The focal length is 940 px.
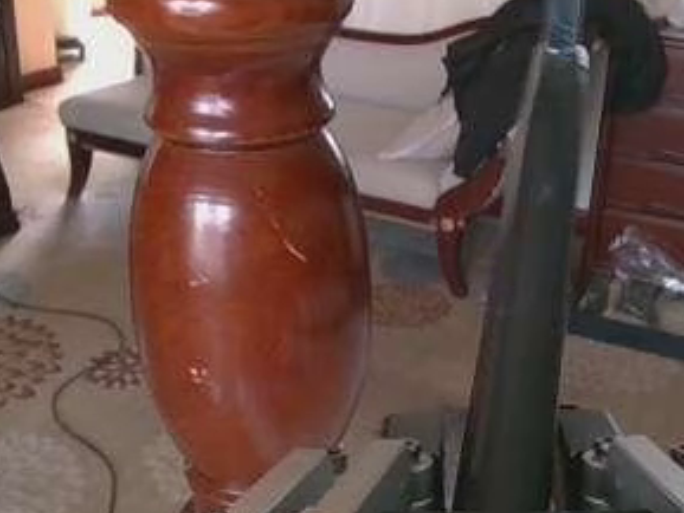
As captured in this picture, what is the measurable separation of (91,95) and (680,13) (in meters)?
2.116

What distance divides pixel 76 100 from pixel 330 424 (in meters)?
3.420

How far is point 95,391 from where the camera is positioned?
2.461 meters

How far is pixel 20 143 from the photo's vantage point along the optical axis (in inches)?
166.83

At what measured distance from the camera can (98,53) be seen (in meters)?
5.669

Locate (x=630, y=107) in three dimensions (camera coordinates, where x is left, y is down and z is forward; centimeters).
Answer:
(-87.9, -45.4, 275.0)

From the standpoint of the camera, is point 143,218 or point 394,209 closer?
point 143,218

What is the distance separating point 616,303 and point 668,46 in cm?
79.5

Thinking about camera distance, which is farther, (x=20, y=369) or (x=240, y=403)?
(x=20, y=369)

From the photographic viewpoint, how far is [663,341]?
2.671m

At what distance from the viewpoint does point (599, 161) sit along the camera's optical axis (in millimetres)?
2880

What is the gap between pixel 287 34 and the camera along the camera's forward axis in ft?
0.872

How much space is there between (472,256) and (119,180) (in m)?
1.489

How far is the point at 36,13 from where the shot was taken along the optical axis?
502.9cm

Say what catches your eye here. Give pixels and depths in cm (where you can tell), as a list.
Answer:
- wooden pole stand (237, 185): 28.6 cm
- clothes hanger (528, 230)

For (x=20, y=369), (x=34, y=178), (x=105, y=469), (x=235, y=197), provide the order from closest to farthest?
1. (x=235, y=197)
2. (x=105, y=469)
3. (x=20, y=369)
4. (x=34, y=178)

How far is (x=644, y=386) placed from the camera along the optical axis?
2525 millimetres

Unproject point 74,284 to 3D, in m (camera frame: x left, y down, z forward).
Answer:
(0.820, 0.085, 2.999)
